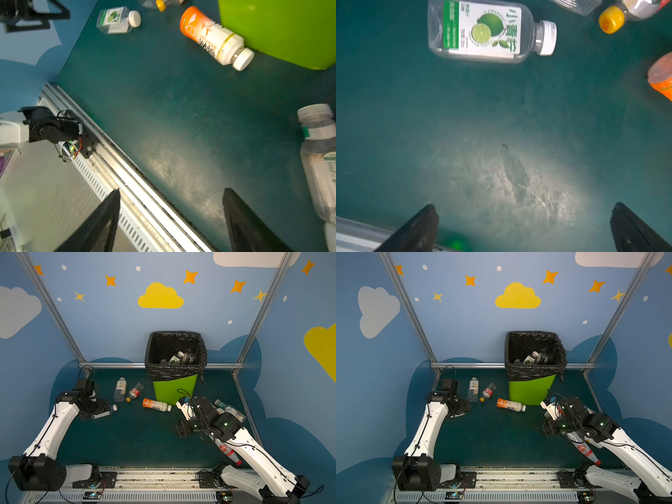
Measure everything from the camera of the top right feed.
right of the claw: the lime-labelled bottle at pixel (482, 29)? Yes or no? No.
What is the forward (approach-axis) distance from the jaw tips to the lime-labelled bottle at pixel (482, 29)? That'd be 17.3 centimetres.
